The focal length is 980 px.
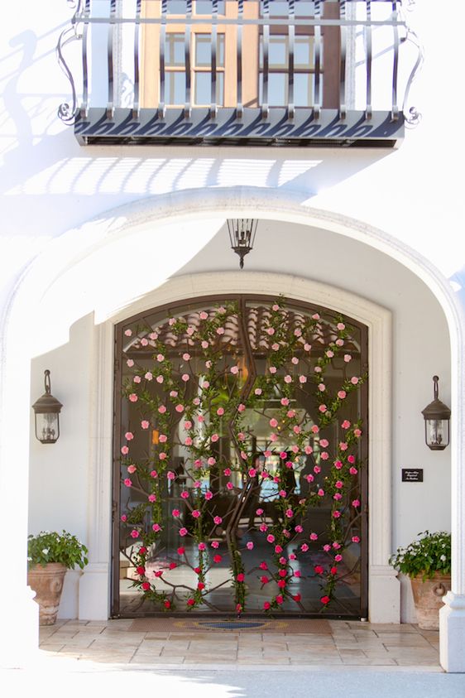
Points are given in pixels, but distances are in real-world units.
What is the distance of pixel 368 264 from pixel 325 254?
40 centimetres

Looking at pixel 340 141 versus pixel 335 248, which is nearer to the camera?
pixel 340 141

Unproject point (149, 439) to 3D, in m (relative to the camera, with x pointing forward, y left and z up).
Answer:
(9.14, 0.78, -0.84)

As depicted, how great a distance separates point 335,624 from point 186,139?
4515mm

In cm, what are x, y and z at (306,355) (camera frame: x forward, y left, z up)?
(917, -69, -6)

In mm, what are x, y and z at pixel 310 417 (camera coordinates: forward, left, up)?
(9141, -731, -642)

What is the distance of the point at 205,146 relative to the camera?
22.0 ft

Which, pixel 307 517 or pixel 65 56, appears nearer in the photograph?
pixel 65 56

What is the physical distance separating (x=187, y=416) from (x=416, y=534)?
2.34 meters

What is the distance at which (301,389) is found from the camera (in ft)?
30.0

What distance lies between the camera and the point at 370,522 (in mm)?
8859

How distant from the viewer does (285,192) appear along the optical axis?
6648 mm

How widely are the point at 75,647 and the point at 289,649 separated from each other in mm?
1654

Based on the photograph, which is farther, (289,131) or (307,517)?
(307,517)

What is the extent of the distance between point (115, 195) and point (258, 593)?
4.16m

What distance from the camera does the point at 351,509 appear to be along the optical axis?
9.03m

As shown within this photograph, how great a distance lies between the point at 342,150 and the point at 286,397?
9.90 ft

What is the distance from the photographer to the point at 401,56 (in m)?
6.85

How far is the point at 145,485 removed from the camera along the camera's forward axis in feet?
29.9

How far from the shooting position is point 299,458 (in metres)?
9.12

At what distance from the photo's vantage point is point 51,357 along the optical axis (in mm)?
8914
